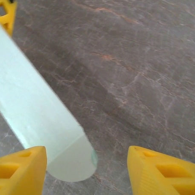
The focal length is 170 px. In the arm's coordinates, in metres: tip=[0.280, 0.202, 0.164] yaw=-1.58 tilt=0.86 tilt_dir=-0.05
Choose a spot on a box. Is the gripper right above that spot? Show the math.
Box: at (12, 79)
Where the gripper would land: (85, 155)
Gap right in the picture: about -0.058 m
Gap up in the picture: about 0.055 m
Picture right, in the arm's axes = (cos(yaw), sin(yaw)) = (cos(-1.58), sin(-1.58)) = (-0.009, -1.000)
Picture up, in the arm's axes = (-sin(yaw), cos(yaw)) = (1.000, -0.009)
Move = gap right * picture right + gap up * picture up = -0.058 * (-0.009, -1.000) + 0.055 * (1.000, -0.009) = (0.056, 0.058) m
Target = tip + move = (0.280, 0.202) + (0.056, 0.058) = (0.336, 0.260) m
Distance to move = sqrt(0.056^2 + 0.058^2) = 0.081 m
Lined up (within 0.02 m)? 0.081 >= 0.02, so no
